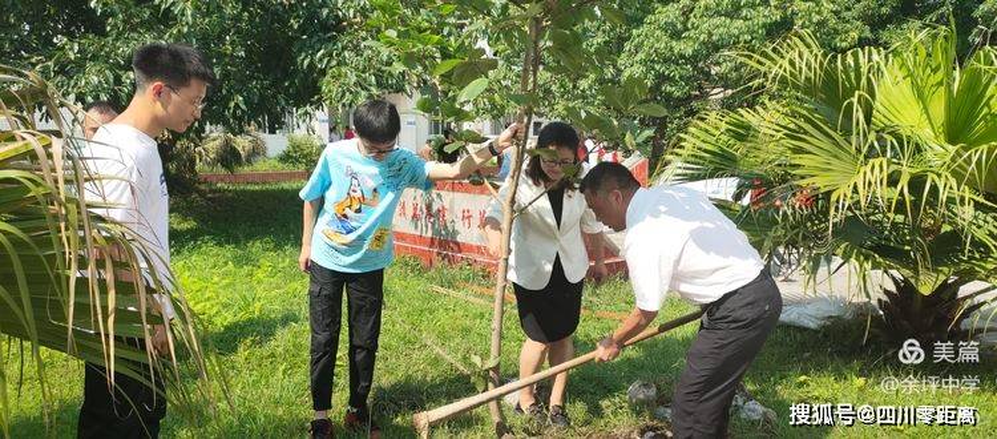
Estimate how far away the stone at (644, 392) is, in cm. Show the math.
Edges: (626, 392), (657, 392)
Real span ≈ 14.9 cm
Apparent span = 657 - 626 = 31 px
Focal length ≈ 770 px
Distance from the camera = focal length * real span / apparent span = 770 * 14.9 / 31 = 370.1 cm
